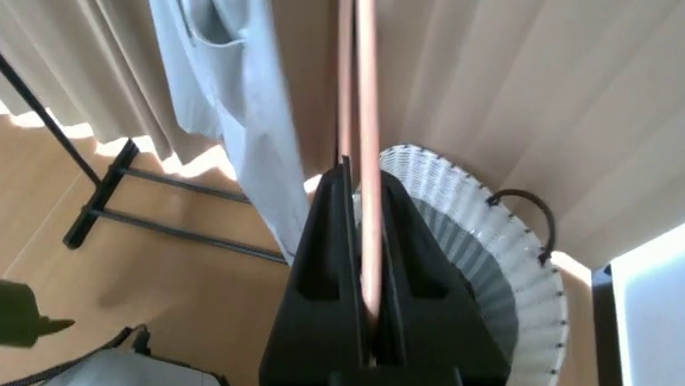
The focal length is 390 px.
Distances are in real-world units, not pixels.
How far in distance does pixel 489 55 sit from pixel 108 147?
4.111ft

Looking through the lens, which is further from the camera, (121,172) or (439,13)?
(121,172)

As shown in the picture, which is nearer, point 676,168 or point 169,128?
point 676,168

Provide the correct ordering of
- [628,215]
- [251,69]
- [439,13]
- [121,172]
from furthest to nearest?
1. [121,172]
2. [628,215]
3. [439,13]
4. [251,69]

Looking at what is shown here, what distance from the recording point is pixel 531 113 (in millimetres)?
842

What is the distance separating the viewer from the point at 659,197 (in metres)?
0.869

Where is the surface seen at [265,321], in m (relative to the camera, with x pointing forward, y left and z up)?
(1.059, 0.213, -0.356)

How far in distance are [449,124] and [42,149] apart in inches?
53.56

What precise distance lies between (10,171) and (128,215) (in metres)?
0.483

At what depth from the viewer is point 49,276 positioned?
1083 millimetres

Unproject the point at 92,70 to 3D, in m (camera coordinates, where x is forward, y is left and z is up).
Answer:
(1.083, 0.720, 0.352)

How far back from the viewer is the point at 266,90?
41.9 cm

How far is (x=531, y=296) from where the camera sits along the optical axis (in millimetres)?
729

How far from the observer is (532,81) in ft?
2.573

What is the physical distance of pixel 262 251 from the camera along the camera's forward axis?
115.2 cm

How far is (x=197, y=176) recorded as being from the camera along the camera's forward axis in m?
1.276

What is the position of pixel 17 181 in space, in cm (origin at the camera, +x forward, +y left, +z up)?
(124.6, 108.8, 4.0)

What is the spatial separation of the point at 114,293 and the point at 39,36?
70.6cm

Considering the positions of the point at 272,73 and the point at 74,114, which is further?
the point at 74,114

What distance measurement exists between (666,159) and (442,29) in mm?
532

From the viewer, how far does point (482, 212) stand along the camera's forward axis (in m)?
0.783

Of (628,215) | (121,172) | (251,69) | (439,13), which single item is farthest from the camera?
(121,172)

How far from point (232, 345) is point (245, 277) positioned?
189 millimetres
